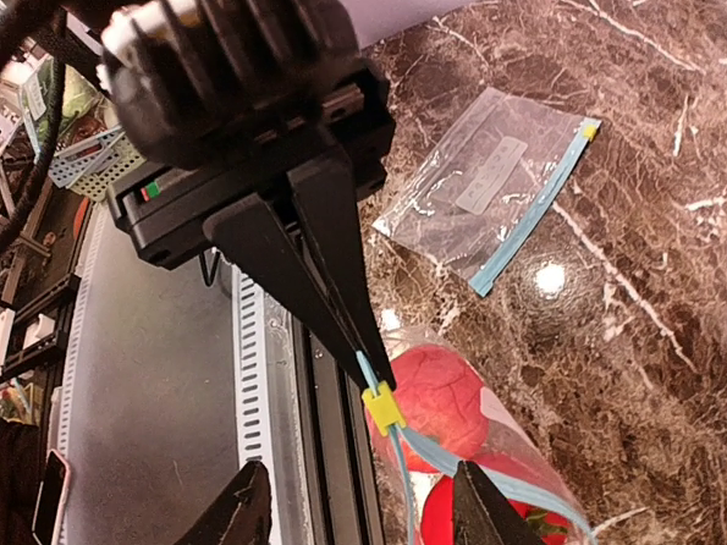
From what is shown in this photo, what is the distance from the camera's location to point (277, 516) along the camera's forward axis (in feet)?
0.977

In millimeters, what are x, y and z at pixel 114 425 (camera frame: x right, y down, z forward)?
(-305, 188, 427)

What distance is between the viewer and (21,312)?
2.175ft

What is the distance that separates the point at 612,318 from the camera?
0.856 ft

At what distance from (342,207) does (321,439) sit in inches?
9.91

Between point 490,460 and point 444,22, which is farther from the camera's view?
point 444,22

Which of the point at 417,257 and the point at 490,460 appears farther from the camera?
the point at 417,257

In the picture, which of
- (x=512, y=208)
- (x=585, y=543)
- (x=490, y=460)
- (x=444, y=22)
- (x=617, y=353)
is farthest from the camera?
(x=444, y=22)

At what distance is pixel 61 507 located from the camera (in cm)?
40.0

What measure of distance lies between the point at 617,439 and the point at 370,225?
0.277 metres

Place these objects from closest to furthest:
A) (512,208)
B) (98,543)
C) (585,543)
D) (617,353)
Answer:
(585,543), (617,353), (512,208), (98,543)

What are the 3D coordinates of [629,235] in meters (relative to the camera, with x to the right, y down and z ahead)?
(0.206, -0.028, 0.279)

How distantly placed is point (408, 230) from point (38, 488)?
2.146 feet

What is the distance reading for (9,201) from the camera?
2.569m

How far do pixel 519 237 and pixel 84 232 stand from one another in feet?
2.536

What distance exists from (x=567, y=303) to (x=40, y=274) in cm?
352.5

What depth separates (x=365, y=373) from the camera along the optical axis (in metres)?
0.128

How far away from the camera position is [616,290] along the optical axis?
268 millimetres

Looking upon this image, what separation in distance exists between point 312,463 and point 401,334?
0.417 ft

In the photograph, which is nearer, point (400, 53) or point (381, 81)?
point (381, 81)

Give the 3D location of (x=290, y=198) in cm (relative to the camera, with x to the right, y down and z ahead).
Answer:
(-2.3, -2.3, 13.0)

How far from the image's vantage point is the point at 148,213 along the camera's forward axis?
0.369ft

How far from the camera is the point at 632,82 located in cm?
33.2
